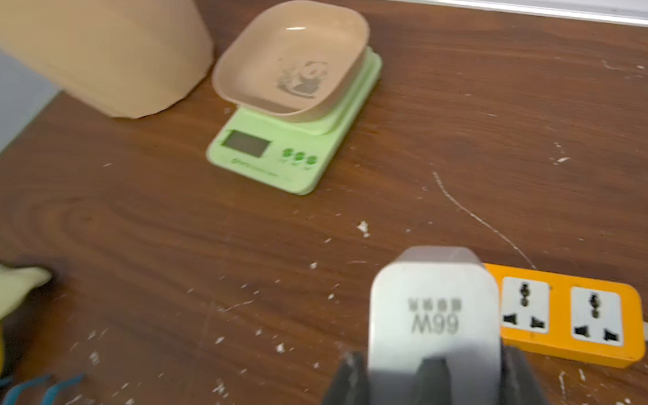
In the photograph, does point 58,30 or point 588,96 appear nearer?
point 588,96

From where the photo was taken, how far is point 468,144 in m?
0.38

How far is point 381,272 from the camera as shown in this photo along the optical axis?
3.59 inches

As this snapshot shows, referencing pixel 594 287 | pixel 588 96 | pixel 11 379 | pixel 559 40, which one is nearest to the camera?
pixel 594 287

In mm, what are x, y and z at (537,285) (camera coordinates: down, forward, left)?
(60, 271, -159)

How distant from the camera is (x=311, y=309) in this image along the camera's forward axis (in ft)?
1.20

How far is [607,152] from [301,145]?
12.22 inches

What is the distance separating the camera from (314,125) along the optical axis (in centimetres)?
41.4

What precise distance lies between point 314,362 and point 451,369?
27.6 cm

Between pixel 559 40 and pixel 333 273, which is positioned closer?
pixel 333 273

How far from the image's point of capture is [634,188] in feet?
0.98

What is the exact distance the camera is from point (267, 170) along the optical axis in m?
0.43

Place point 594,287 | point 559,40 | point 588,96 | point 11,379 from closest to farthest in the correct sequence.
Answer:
point 594,287
point 588,96
point 559,40
point 11,379

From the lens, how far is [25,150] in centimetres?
62.3

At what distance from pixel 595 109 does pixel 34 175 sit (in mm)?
675

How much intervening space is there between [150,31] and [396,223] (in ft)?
1.09

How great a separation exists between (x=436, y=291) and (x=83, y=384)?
418mm

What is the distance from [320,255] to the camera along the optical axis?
1.267 feet

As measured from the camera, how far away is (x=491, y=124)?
0.38 meters

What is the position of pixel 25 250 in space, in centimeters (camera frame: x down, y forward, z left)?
(4.2, 52.7, 31.2)

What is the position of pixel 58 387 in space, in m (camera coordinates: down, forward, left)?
(0.135, 0.395, 0.204)

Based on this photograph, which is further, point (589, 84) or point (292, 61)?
point (292, 61)

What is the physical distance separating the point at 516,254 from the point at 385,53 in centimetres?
29.3
